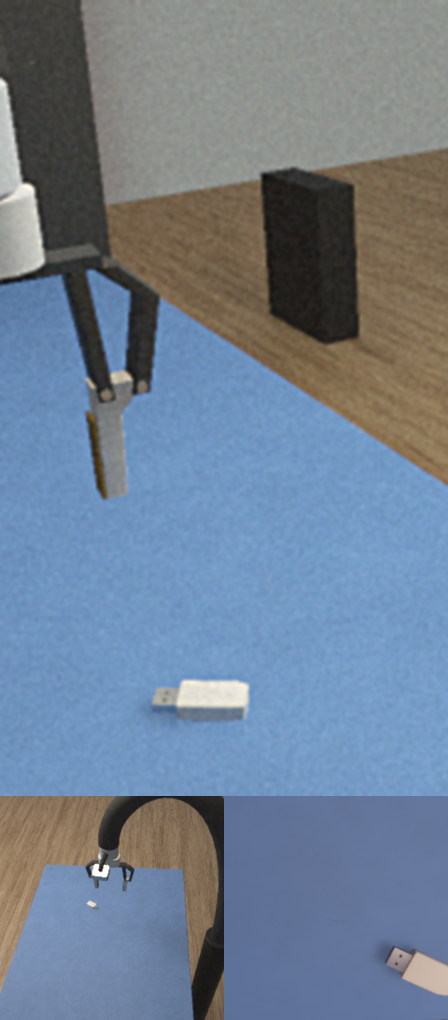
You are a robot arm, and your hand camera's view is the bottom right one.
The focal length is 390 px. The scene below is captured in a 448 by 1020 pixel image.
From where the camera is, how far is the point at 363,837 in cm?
22.3

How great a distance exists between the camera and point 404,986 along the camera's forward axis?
241mm

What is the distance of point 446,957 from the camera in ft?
0.784

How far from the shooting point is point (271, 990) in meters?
0.237
